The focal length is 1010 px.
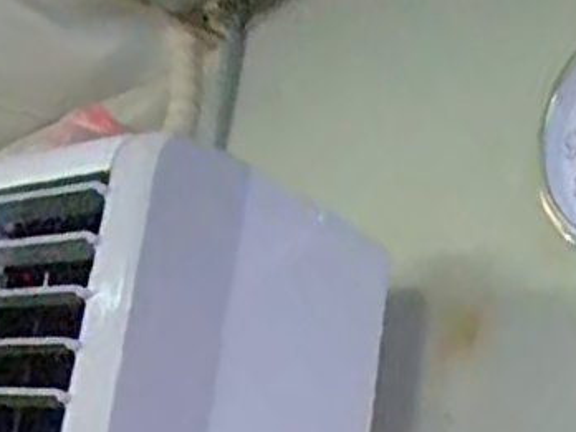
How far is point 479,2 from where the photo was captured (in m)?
1.392

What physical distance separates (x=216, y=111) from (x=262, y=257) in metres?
0.817

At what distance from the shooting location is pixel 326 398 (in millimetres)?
1122

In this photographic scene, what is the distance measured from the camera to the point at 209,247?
0.969 metres

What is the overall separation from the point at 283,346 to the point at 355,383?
0.125 m

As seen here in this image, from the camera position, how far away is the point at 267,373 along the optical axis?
3.454 feet

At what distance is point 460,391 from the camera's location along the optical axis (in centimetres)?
124.1

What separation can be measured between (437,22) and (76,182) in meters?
0.676

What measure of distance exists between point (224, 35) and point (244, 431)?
0.843 metres

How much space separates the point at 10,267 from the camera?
1046mm

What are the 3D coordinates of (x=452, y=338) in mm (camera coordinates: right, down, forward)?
(206, 153, 1245)

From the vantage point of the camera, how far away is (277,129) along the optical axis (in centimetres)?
148.5

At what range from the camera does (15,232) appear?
1.040 m

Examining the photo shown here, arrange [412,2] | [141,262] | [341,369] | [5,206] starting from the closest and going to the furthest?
[141,262]
[5,206]
[341,369]
[412,2]

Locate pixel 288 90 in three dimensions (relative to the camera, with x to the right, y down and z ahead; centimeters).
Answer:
(0.2, -18.1, 147.3)

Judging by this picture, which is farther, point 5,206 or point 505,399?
point 505,399

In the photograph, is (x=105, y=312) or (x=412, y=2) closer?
(x=105, y=312)

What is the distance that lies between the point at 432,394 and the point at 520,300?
0.553 ft

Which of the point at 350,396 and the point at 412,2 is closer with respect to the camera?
the point at 350,396

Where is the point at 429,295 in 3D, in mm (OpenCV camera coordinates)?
(179, 100, 1263)

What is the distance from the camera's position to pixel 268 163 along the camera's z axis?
148.2 centimetres

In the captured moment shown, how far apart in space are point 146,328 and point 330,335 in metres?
0.263

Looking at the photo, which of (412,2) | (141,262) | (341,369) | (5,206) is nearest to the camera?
(141,262)
